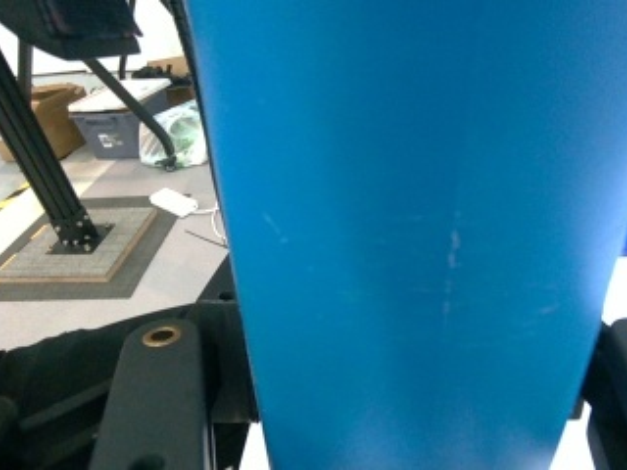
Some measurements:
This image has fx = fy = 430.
farther of the spot at pixel (214,314) and the spot at pixel (53,192):
spot at pixel (53,192)
camera range to the spot at pixel (306,251) (metres):
0.049
the spot at pixel (463,429) or the spot at pixel (196,200) nearer camera:
spot at pixel (463,429)
measured distance the spot at pixel (53,192) to the spot at pixel (214,314) (metres):
1.741
the spot at pixel (496,304) range from camera (metres):
0.050
the spot at pixel (300,194) camera depth (metres):
0.046
